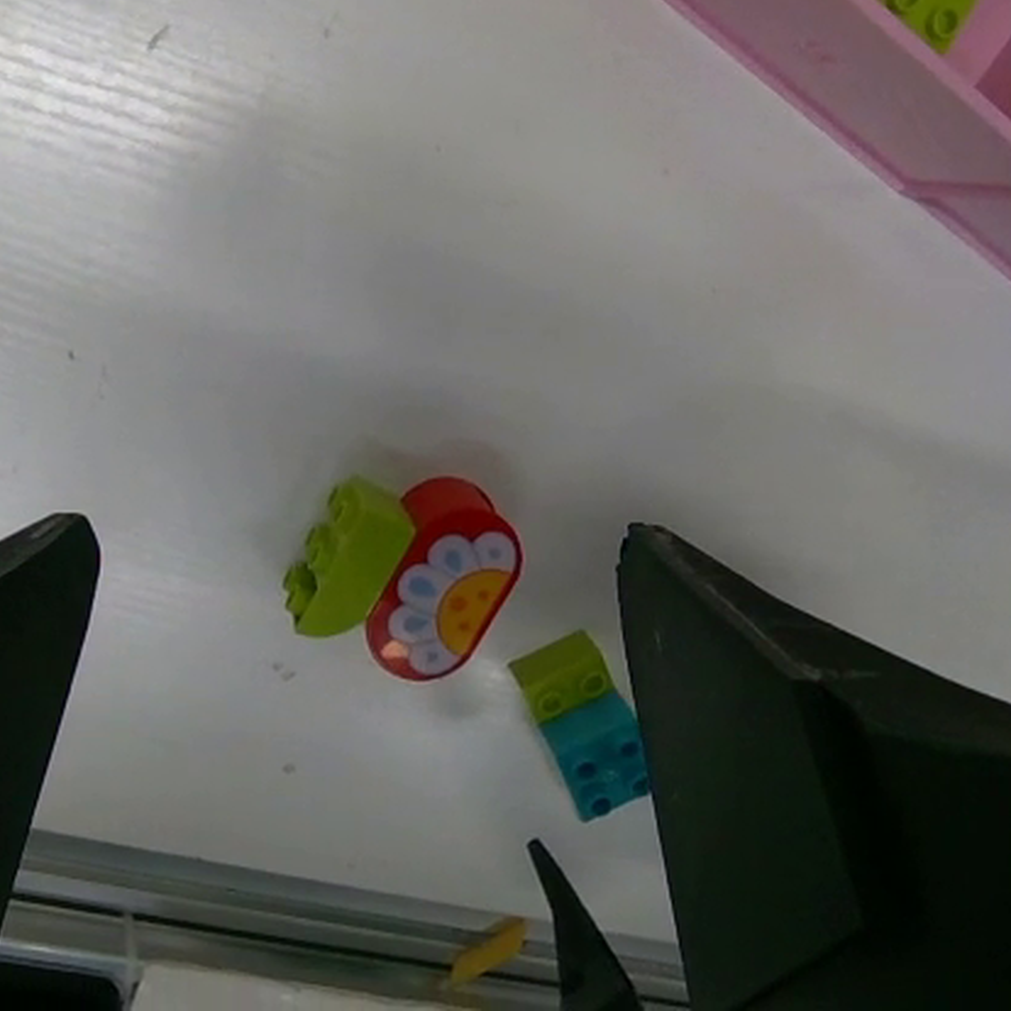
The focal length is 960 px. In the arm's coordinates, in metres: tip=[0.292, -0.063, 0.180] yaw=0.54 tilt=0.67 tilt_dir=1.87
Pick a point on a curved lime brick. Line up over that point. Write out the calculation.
Curved lime brick: at (352, 553)
Where the gripper would land: (270, 364)
Error right in the picture: about 0.021 m
Error up in the picture: about -0.056 m
Picture right, in the arm's axes = (cos(yaw), sin(yaw)) = (cos(0.54), sin(0.54)) = (0.858, 0.514)
Picture up, in the arm's axes = (-sin(yaw), cos(yaw)) = (-0.514, 0.858)
Move = error right * picture right + error up * picture up = 0.021 * (0.858, 0.514) + (-0.056) * (-0.514, 0.858) = (0.047, -0.037) m
Target = tip + move = (0.292, -0.063) + (0.047, -0.037) = (0.339, -0.100) m
Distance to move = sqrt(0.047^2 + (-0.037)^2) = 0.060 m
Lined up before moving (within 0.02 m)? 0.060 >= 0.02, so no
